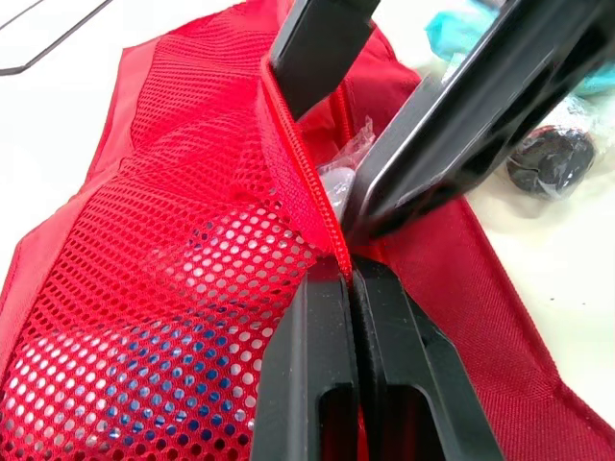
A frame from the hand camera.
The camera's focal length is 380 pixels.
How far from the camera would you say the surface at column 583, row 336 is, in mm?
102mm
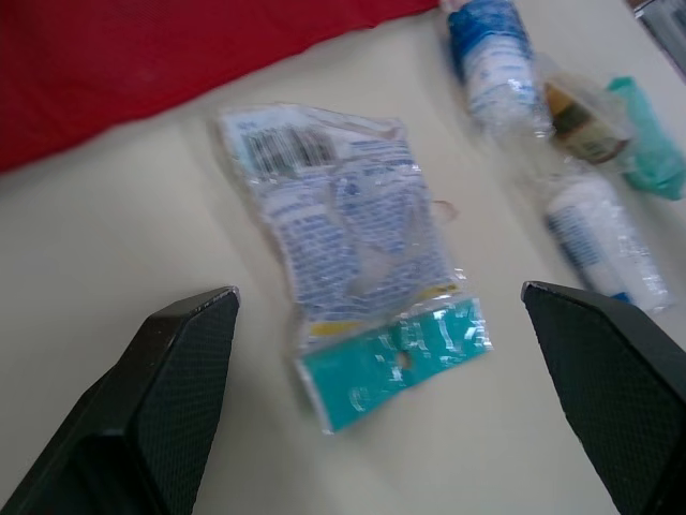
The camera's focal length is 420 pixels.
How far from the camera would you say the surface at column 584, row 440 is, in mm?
79mm
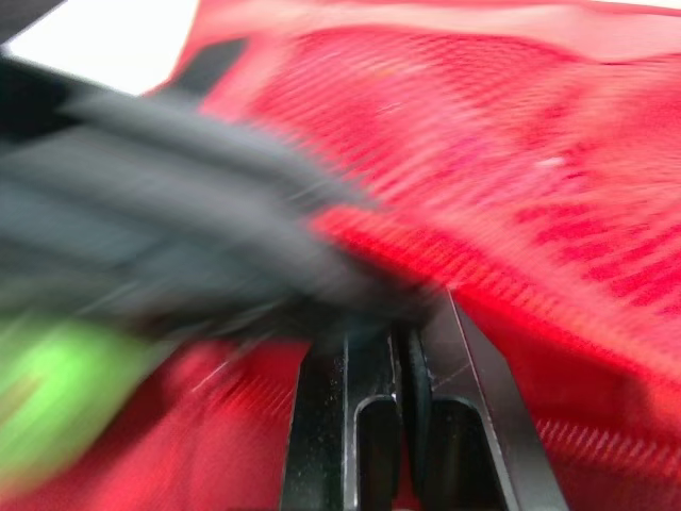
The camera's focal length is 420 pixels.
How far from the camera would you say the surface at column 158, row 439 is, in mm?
90mm
